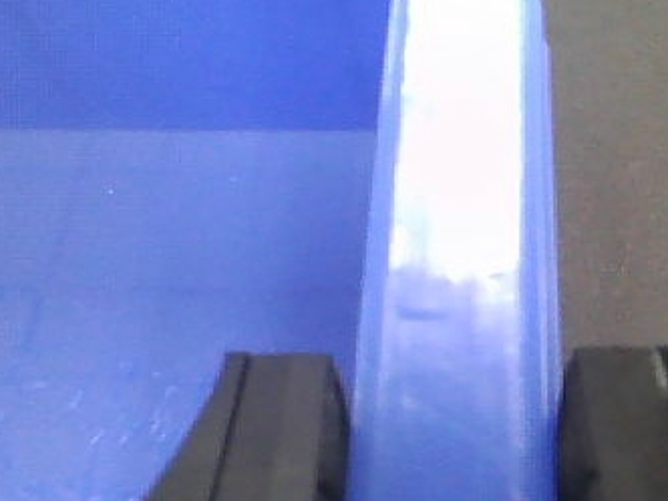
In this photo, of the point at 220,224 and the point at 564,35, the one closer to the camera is the point at 220,224.
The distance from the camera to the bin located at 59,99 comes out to 0.342m.
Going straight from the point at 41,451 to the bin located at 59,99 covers 0.115m.
